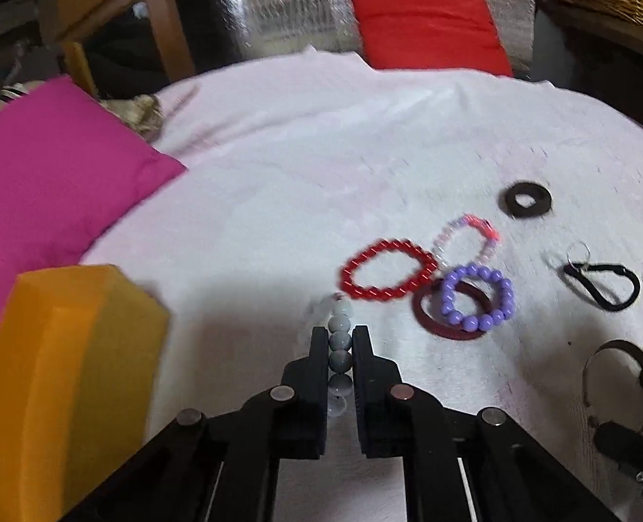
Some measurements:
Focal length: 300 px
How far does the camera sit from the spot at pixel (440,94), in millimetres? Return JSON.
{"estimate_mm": 413}

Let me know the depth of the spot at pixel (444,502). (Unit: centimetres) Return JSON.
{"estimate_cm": 4.0}

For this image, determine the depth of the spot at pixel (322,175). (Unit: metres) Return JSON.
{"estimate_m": 0.283}

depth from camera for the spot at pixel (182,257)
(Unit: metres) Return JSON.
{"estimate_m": 0.243}

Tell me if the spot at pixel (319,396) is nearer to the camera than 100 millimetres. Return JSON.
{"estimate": true}

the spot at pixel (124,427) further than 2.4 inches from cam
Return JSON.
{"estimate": true}

